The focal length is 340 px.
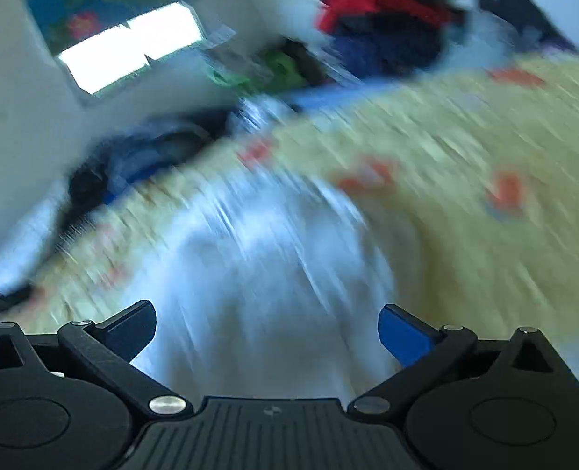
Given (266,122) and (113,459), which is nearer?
(113,459)

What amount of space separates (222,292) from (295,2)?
8.782 ft

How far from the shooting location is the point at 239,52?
2115 millimetres

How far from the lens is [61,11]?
1528mm

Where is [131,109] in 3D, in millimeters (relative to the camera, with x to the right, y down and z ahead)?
(-1037, -826, 2027)

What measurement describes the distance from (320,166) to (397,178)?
0.161m

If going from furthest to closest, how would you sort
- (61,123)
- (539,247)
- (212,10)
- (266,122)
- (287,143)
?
(212,10)
(61,123)
(266,122)
(287,143)
(539,247)

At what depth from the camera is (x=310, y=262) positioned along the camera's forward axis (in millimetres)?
264

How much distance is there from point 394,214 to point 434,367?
0.975 feet

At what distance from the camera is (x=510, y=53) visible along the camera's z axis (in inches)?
46.73

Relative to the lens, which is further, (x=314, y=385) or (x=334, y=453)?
(x=314, y=385)

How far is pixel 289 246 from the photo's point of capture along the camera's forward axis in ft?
0.917

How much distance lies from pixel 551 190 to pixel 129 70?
7.930 feet

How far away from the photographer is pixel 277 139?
0.763 meters

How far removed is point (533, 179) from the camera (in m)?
0.321

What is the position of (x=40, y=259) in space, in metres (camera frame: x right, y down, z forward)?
(-0.734, 0.081, 0.844)

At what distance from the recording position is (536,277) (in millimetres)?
236

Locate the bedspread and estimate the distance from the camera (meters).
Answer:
(510, 190), 0.326 meters
